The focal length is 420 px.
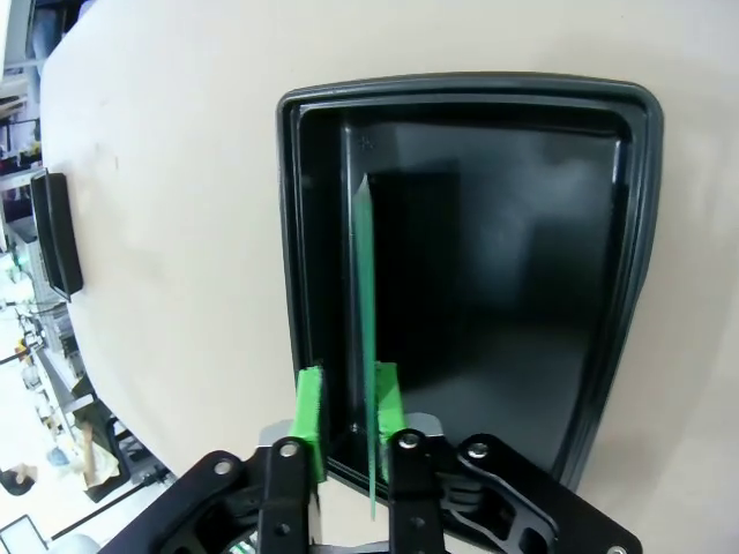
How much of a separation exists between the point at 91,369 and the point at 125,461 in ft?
8.471

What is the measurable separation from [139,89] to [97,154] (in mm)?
126

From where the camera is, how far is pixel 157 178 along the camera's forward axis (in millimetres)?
285

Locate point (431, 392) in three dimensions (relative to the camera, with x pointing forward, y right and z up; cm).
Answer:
(19.0, 2.8, -5.0)

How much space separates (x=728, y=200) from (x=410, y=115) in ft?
0.395

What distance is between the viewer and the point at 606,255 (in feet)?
0.417

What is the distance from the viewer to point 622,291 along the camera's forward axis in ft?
0.343

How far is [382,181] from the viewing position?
173 mm

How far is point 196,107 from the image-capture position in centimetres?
23.4

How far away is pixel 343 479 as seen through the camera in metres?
0.206

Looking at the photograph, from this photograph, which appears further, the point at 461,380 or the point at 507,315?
the point at 461,380

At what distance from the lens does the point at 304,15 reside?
0.170 meters

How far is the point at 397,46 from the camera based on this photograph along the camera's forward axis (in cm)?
15.1

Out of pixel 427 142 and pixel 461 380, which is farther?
pixel 461 380

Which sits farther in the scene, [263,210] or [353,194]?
[263,210]

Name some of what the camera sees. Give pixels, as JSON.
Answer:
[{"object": "green board", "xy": [367, 324]}]

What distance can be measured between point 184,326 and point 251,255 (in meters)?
0.127

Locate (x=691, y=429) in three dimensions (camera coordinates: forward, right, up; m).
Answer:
(0.124, 0.126, -0.057)
